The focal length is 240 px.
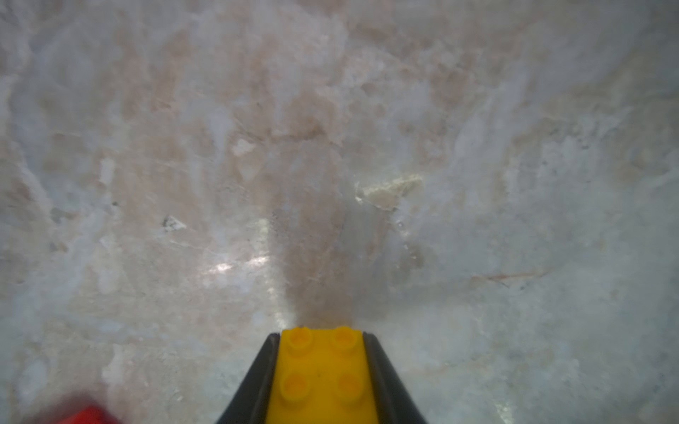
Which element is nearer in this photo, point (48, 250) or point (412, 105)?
point (412, 105)

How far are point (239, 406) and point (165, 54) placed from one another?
0.334 feet

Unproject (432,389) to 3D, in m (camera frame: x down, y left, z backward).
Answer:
(0.086, -0.057, -0.123)

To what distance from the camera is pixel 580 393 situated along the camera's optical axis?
0.399ft

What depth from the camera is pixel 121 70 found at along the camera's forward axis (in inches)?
3.16

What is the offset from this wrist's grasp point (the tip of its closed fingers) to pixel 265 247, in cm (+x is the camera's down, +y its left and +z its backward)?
(-3.7, 2.3, -0.6)

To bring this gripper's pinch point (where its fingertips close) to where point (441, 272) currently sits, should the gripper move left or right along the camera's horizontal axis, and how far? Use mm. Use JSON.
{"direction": "right", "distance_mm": 51}

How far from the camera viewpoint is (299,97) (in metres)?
0.08

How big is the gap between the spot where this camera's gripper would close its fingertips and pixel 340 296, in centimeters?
2.1

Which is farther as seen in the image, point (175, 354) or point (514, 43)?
point (175, 354)

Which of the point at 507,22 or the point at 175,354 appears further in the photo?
the point at 175,354

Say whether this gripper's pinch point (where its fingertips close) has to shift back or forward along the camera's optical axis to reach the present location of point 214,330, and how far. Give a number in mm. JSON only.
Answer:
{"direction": "forward", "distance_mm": 20}

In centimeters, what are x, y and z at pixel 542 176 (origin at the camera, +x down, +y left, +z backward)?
(-1.2, -8.1, -8.8)

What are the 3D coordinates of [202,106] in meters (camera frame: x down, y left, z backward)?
(-0.034, 0.042, -0.083)

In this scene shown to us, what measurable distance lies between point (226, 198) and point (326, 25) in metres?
0.07

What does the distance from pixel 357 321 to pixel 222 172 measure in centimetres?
8.5

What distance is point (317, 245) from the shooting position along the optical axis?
0.10 metres

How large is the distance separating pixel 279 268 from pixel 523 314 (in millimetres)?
112

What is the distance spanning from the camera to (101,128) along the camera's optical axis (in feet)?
0.28

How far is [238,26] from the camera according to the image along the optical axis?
7.6 cm

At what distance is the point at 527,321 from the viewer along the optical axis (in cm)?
10.9

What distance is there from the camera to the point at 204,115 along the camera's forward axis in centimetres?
8.4

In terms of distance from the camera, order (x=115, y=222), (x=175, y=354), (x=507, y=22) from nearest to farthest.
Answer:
(x=507, y=22)
(x=115, y=222)
(x=175, y=354)

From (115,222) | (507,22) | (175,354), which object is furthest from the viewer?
(175,354)

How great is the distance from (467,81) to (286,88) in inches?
2.37

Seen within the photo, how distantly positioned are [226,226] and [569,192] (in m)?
0.13

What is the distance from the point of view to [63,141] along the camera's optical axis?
0.09 m
